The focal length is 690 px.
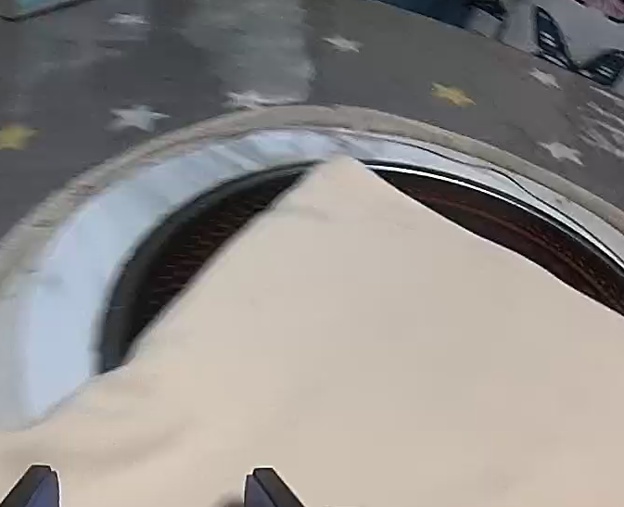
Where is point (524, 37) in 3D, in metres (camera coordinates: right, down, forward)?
(0.440, -0.429, 1.294)

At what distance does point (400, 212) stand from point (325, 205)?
3.2 cm

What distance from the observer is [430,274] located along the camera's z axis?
0.25m

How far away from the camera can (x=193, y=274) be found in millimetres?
241

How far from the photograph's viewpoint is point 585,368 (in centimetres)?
23.1

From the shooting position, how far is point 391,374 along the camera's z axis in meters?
0.21

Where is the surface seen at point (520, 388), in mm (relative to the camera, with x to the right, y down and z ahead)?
(70, 42, 218)

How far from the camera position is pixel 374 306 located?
23.3cm

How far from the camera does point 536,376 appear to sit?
0.22 meters

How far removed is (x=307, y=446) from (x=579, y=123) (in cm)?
31.1

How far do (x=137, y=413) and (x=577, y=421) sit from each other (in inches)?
5.51

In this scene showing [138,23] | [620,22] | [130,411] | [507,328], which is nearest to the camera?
[130,411]

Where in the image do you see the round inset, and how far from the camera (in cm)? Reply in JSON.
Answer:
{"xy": [58, 268], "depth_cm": 23.0}

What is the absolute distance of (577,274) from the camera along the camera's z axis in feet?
0.94

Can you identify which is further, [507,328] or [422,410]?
[507,328]

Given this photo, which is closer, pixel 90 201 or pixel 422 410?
pixel 422 410

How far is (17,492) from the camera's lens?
10.5 cm
